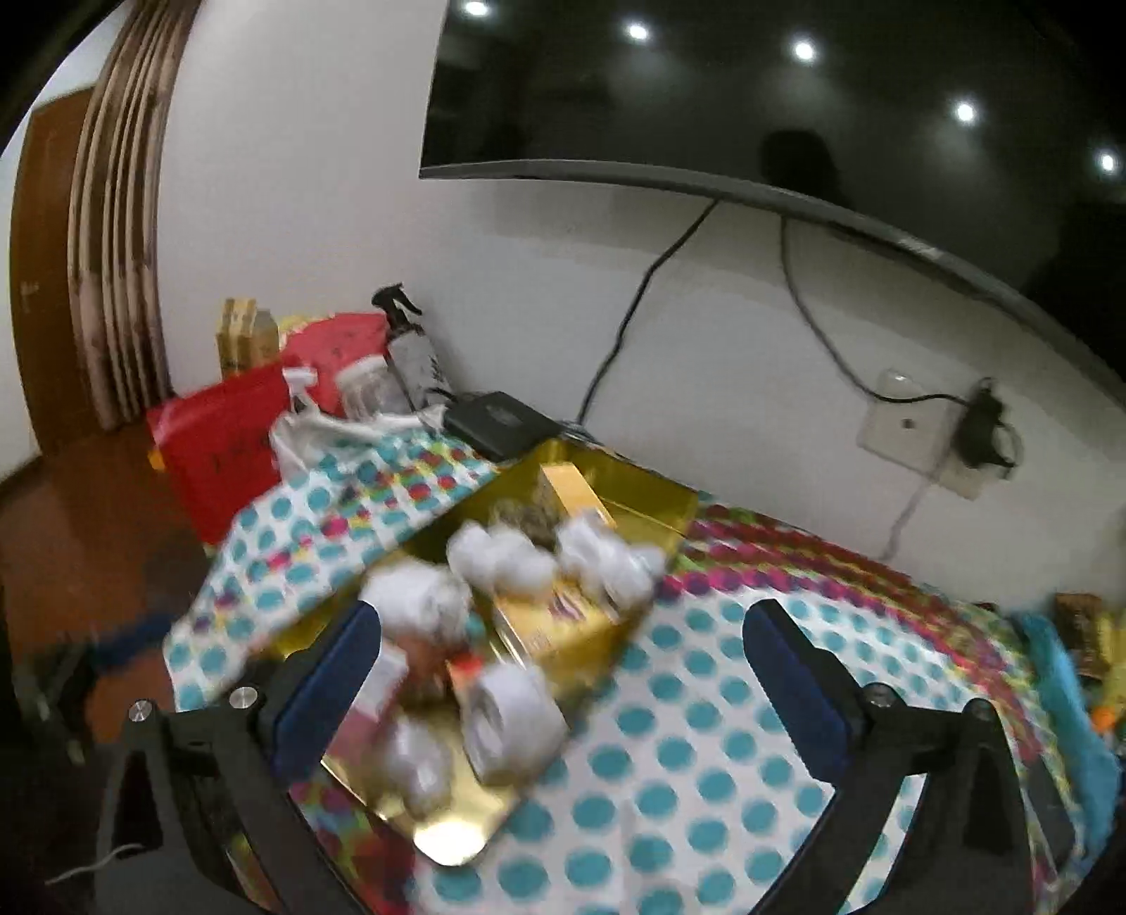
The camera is 24.7 cm above the table.
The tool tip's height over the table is 14.7 cm.
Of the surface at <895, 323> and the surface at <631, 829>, the surface at <895, 323> is higher.
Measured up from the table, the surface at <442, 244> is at 21.2 cm.
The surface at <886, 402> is 16.8 cm above the table.
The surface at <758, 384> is 13.3 cm above the table.
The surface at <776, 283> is 23.8 cm above the table.
